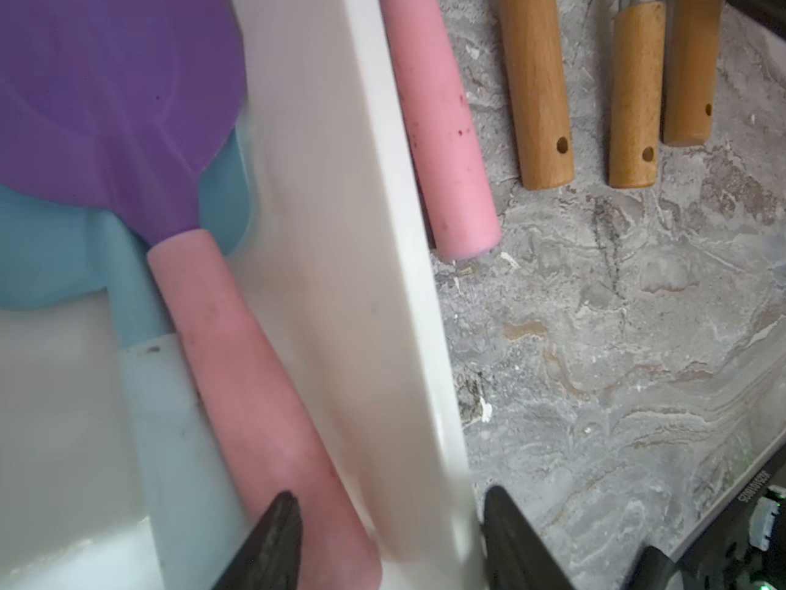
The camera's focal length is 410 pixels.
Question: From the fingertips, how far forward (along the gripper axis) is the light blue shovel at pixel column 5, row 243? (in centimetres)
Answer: 2.5 centimetres

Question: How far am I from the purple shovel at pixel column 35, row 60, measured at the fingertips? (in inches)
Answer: 5.0 inches

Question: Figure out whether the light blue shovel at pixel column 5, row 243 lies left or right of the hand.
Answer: Left

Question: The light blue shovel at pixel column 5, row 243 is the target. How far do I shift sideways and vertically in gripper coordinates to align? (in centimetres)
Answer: 8.9 centimetres left; 5.1 centimetres up

